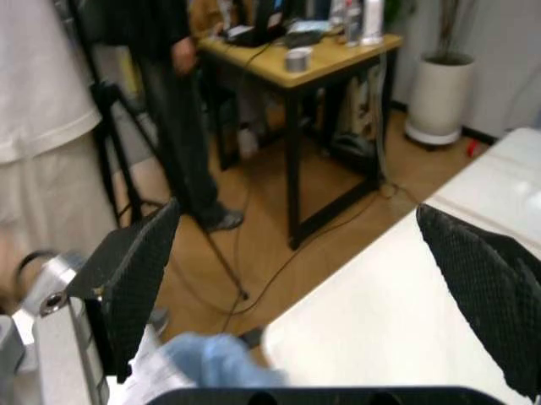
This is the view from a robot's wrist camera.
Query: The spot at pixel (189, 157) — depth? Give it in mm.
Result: 1412 mm
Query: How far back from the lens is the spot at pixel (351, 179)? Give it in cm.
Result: 190.4 cm
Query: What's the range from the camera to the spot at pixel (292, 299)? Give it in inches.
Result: 50.9 in
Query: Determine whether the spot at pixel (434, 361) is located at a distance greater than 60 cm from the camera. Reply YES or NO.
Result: NO
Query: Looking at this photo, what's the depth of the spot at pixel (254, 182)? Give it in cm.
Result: 196.8 cm
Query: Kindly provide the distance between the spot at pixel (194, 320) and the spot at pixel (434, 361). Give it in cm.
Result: 110.6 cm
